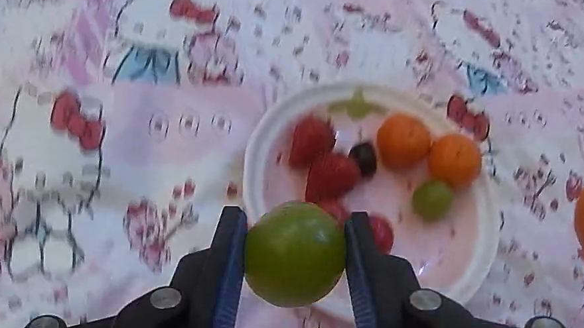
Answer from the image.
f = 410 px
Tell me the distance from the viewpoint to the green fruit @ x=296, y=248. Use m. Just the number.

0.107

Please work out how wide the red fruit @ x=314, y=134 is. Use m. Just the number.

0.030

What's the spatial distance between the red fruit @ x=314, y=134 and the green fruit @ x=296, y=248, in m? Just the number.

0.184

How far is the red fruit @ x=314, y=134 from where the picture was taken, in m? Just the number.

0.290

